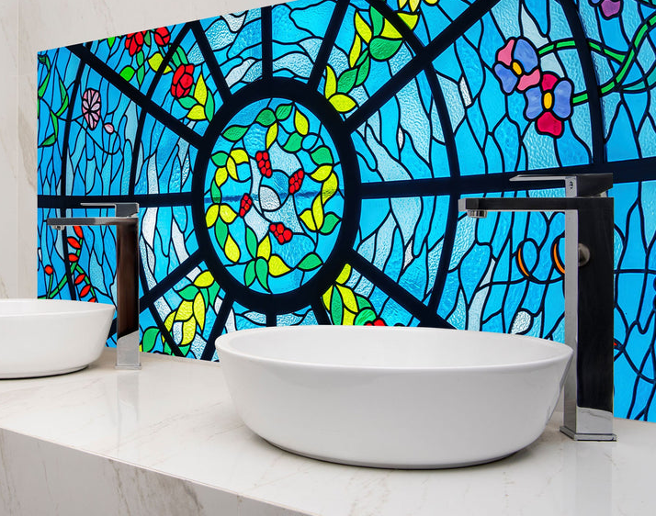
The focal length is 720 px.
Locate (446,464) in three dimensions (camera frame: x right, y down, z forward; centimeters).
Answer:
(14, 25, 88)

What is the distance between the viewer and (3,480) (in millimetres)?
1064

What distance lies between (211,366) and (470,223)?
66cm

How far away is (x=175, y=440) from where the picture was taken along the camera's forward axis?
1022 mm

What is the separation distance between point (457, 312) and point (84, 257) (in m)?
1.02

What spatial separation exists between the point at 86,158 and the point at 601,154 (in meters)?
1.25

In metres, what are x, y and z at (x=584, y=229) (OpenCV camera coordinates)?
(0.36, -0.04, 1.05)

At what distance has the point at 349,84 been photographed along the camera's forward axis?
1404 millimetres

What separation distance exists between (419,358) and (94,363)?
0.80 m

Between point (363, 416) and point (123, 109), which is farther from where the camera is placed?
point (123, 109)

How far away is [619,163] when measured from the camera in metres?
1.16

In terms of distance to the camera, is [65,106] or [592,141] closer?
[592,141]

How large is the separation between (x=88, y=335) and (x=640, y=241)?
1037mm

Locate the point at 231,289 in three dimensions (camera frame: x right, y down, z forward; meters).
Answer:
(-0.21, 0.07, 1.57)

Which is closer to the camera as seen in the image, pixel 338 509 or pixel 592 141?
pixel 338 509

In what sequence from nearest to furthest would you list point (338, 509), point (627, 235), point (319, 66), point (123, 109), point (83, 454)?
point (338, 509) → point (83, 454) → point (627, 235) → point (319, 66) → point (123, 109)

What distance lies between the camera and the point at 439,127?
1313 mm

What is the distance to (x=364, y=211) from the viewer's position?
140 centimetres

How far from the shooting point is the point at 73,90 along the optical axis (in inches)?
72.9

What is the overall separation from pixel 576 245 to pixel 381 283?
421 mm

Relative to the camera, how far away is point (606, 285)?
3.43 ft

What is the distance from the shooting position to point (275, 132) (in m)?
1.50

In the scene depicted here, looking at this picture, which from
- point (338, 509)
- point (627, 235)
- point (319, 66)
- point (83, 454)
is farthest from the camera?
point (319, 66)
